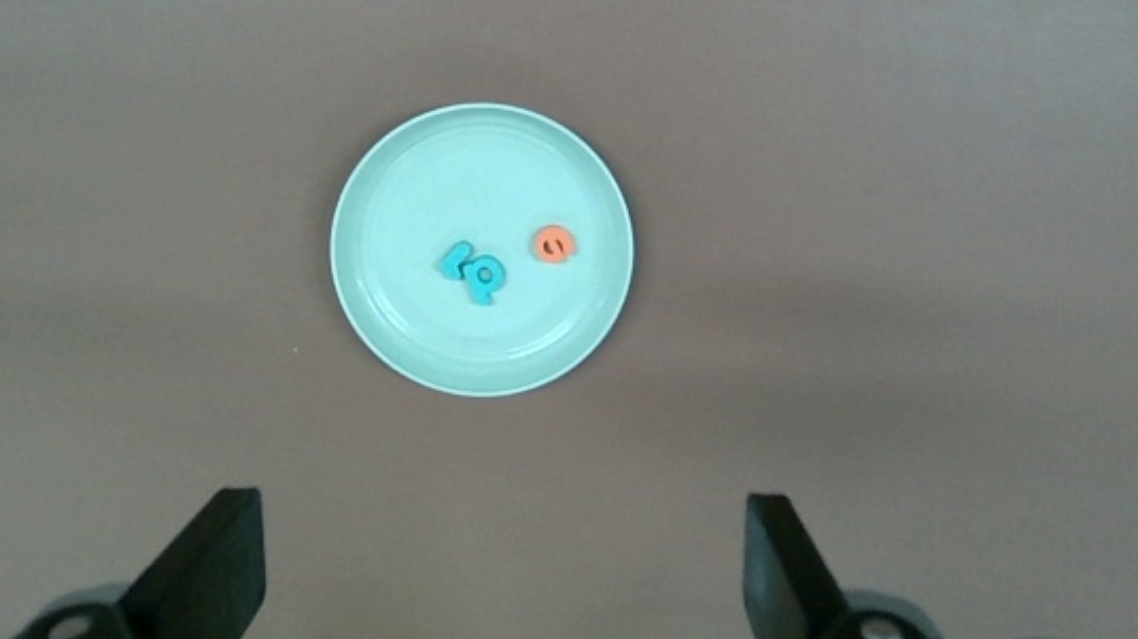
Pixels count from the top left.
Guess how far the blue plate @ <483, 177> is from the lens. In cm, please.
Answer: 54.8 cm
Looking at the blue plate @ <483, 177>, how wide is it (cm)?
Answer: 19.7 cm
